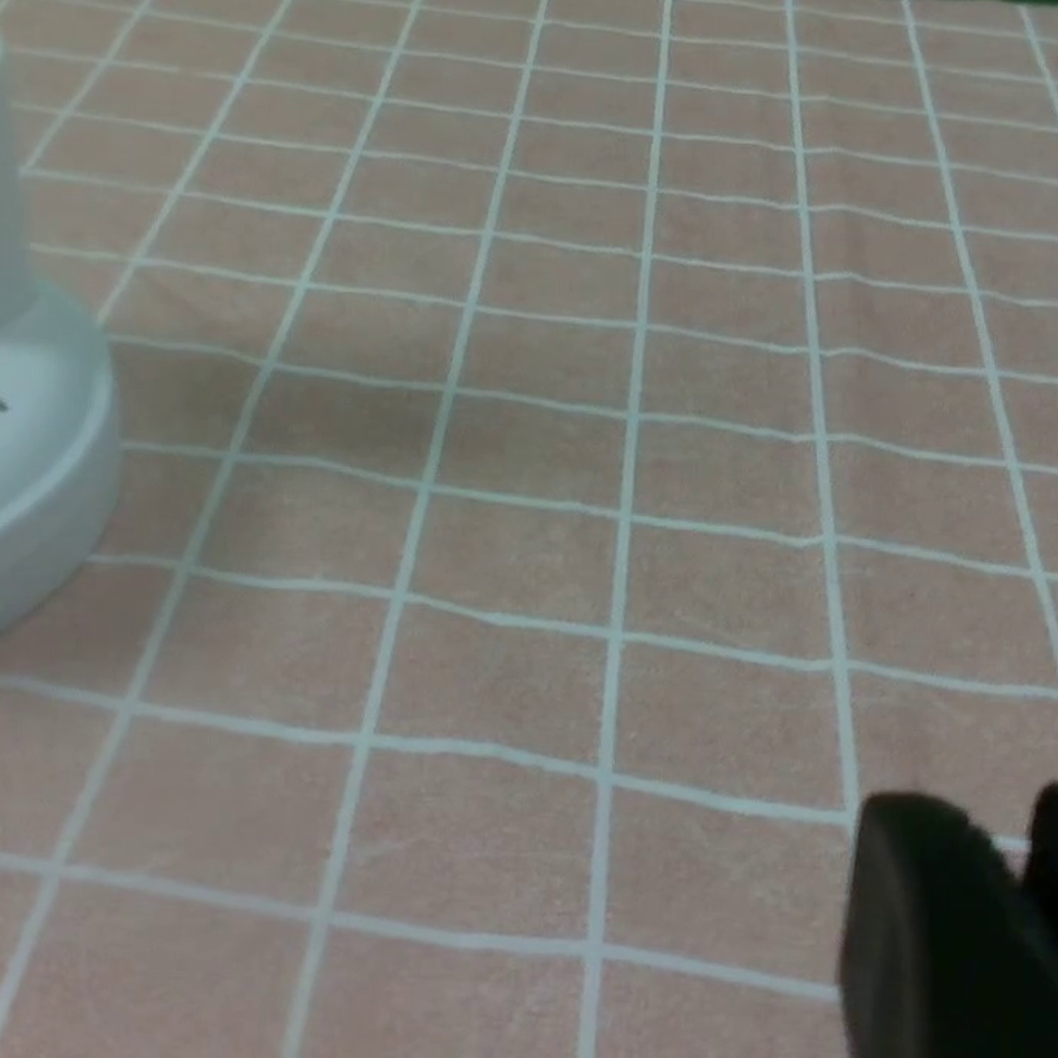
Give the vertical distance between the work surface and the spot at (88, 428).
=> about 1.0in
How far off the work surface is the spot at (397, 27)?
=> about 0.0in
